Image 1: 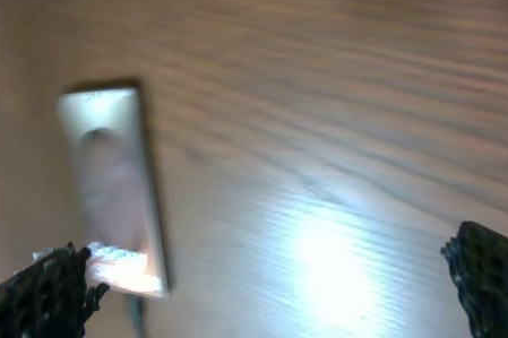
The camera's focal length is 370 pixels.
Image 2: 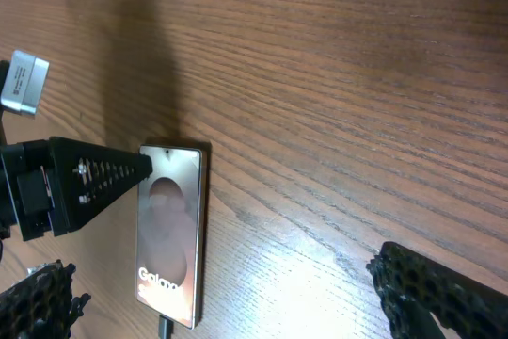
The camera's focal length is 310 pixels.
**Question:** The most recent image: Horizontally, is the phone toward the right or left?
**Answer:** left

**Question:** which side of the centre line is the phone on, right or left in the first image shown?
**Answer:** left

